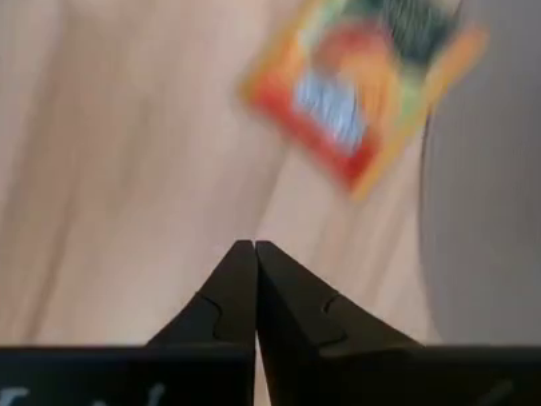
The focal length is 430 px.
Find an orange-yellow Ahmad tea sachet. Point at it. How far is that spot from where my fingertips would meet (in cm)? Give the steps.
Where the fingertips would meet: pixel (256, 263), depth ~ 11.0 cm
Orange-yellow Ahmad tea sachet: pixel (353, 76), depth ~ 15.5 cm
Ahead = object depth - fingertip depth = 15.5 - 11.0 = 4.5 cm
Right of the fingertips ~ 3.9 cm
Down from the fingertips ~ -5.9 cm
Total distance = sqrt(ahead**2 + right**2 + down**2) = sqrt(4.5**2 + 3.9**2 + (-5.9)**2) = 8.4 cm
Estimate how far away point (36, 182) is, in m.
0.150
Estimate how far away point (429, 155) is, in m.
0.168
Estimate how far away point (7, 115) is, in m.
0.145
